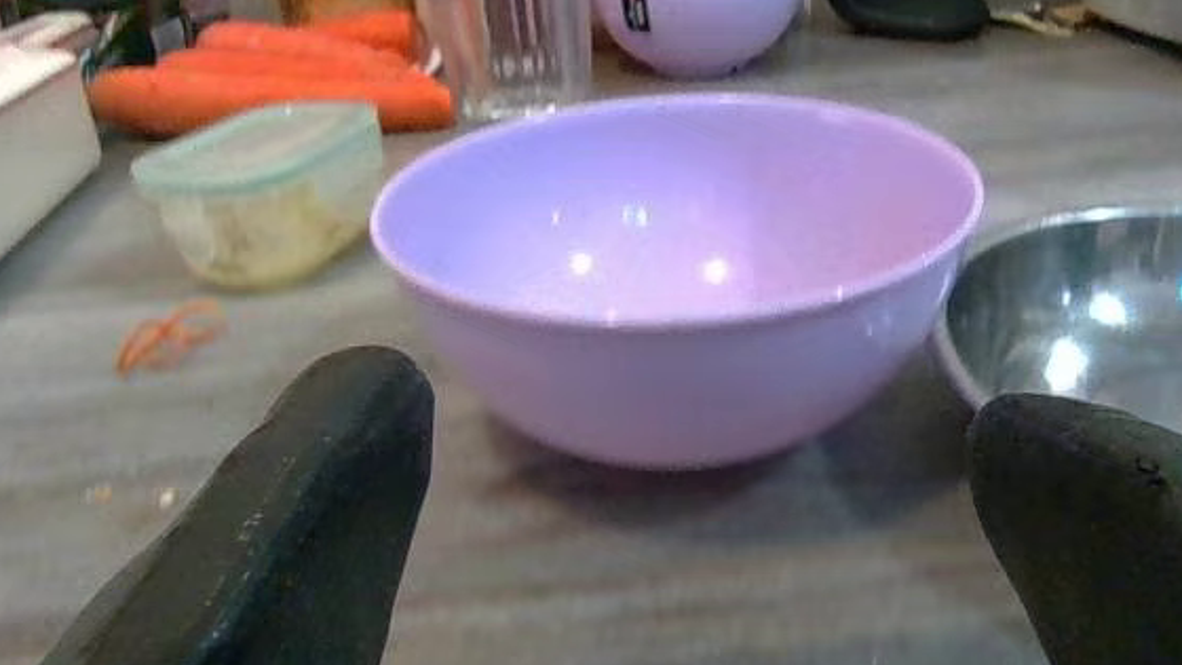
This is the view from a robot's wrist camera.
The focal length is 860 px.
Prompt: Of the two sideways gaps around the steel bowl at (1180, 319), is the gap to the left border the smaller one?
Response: no

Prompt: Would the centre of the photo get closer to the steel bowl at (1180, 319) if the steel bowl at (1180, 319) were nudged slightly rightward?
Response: no

